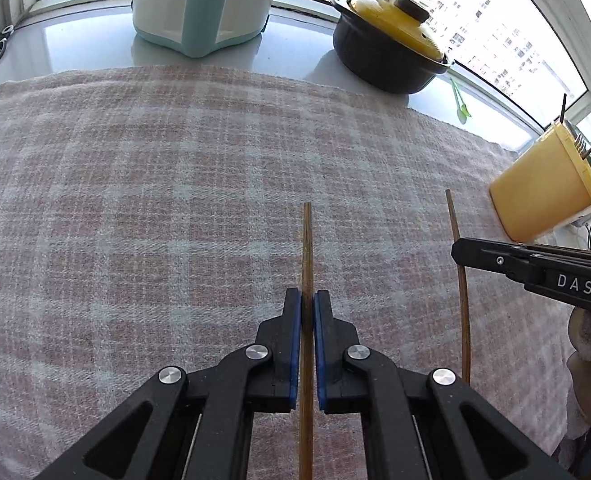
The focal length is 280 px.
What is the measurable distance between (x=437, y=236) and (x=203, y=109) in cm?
23.0

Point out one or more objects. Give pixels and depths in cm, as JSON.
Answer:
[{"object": "yellow plastic tub", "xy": [542, 195], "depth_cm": 22.0}, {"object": "pink checked cloth", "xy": [123, 213], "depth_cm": 14.9}]

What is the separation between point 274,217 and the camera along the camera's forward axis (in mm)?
182

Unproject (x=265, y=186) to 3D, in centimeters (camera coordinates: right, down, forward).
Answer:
(-2.1, -3.7, 19.0)

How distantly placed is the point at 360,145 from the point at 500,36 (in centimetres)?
243.7

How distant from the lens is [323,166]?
0.702 ft

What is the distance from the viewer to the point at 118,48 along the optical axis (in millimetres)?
203

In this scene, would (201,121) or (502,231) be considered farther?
(502,231)

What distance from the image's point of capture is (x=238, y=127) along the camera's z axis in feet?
0.668

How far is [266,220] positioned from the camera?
18.0 cm

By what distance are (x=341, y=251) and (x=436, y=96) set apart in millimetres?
366

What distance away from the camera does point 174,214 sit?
0.160 m

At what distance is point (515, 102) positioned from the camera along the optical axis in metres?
0.580

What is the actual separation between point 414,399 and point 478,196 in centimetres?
30.7

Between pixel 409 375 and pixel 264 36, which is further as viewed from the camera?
pixel 264 36

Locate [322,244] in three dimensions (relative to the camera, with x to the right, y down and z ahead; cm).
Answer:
(1.8, 0.3, 18.6)

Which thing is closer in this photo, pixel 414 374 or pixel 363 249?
pixel 414 374

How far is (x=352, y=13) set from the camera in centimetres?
23.1
